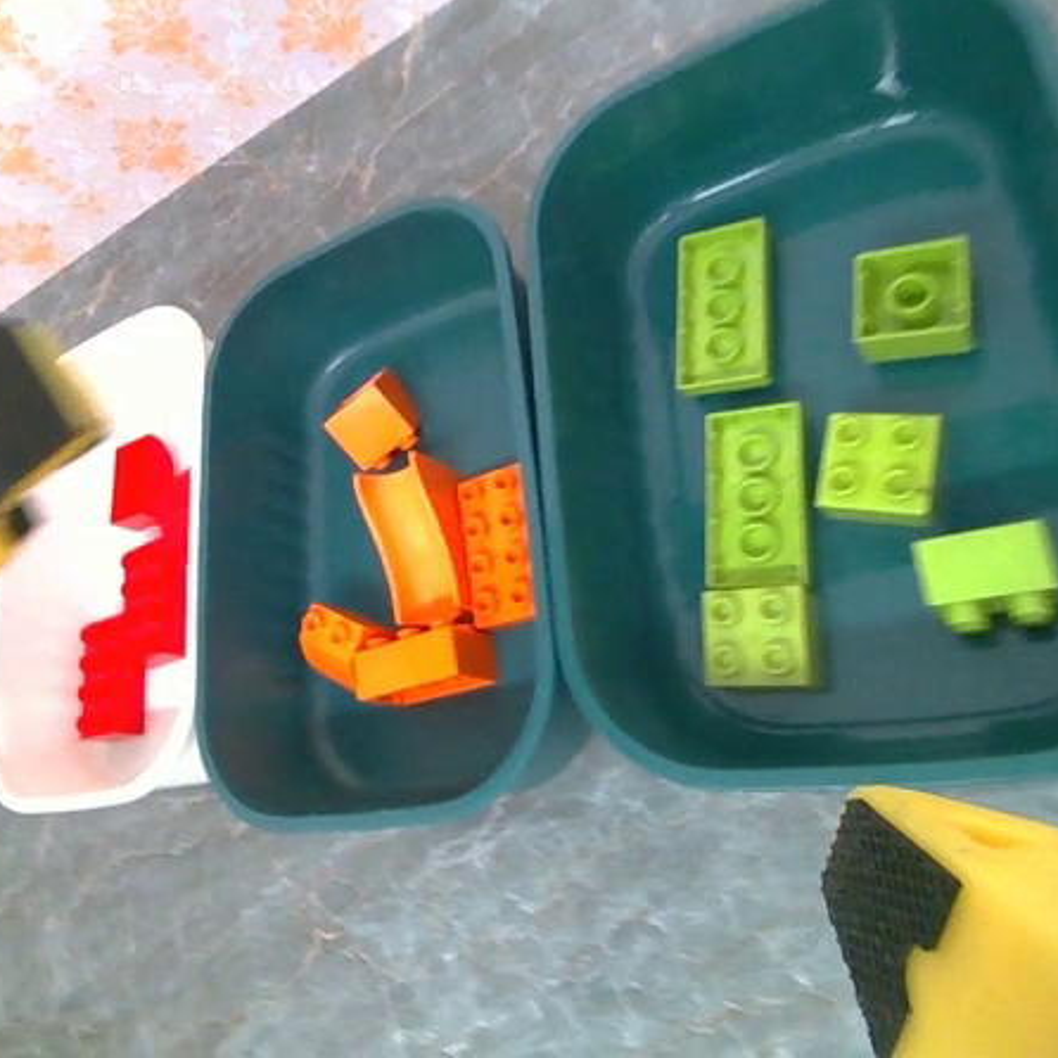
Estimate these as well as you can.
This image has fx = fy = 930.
Say right or left: which way should the lime green brick at pixel (757, 499) move to be centred horizontally in this photo?
left

Which direction on screen, down or up, brings the green lego at pixel (722, 262) to the lime green brick at pixel (757, 499)?
down

Which side of the image would the green lego at pixel (722, 262) move toward on its way to the teal container at pixel (900, 110), the left or the right?
right

To get the green lego at pixel (722, 262) onto the smaller lime brick at pixel (757, 629), is the required image direction down or up?
down

In terms of width, is the lime green brick at pixel (757, 499) larger than 61 mm? Yes or no?
no

